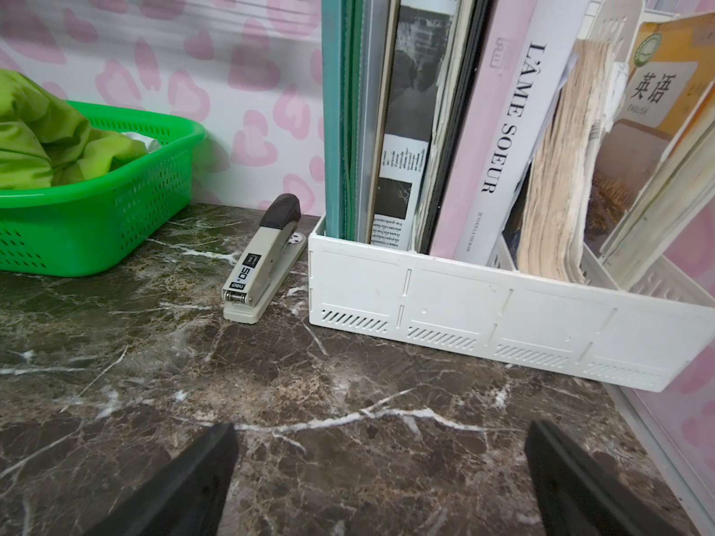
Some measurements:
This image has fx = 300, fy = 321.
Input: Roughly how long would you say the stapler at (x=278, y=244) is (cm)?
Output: 14.3 centimeters.
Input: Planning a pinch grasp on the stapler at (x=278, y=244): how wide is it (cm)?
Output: I'd say 5.4 centimeters.
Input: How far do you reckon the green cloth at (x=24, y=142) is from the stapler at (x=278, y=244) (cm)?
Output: 19.2 centimeters or so.
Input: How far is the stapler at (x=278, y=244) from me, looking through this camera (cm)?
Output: Maybe 31.2 centimeters.
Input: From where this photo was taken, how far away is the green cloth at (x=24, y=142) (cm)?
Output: It's 22.1 centimeters away.
